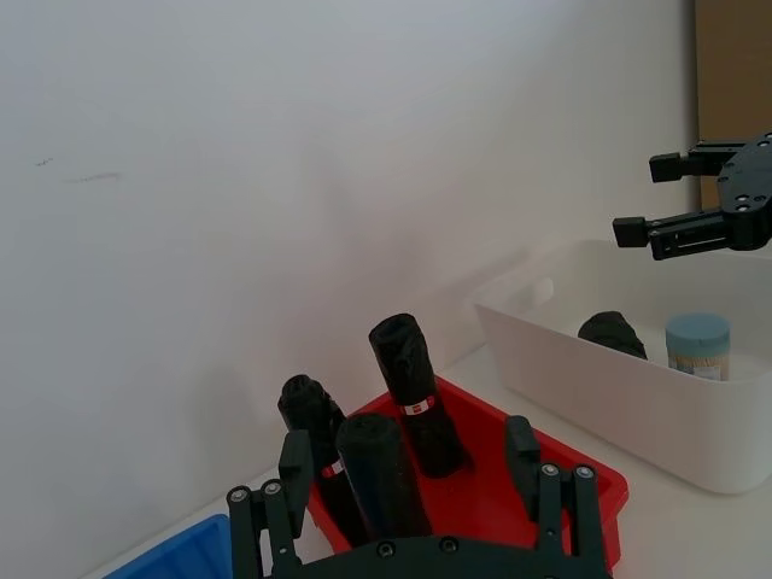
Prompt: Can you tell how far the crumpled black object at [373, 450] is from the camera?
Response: 0.276 m

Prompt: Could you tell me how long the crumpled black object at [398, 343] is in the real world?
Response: 0.160 m

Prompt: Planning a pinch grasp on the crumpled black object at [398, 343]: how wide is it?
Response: 0.038 m

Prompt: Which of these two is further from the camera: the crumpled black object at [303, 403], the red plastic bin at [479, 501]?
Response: the red plastic bin

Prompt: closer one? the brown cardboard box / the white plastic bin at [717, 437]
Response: the white plastic bin

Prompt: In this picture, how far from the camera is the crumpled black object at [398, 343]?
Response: 0.393 m

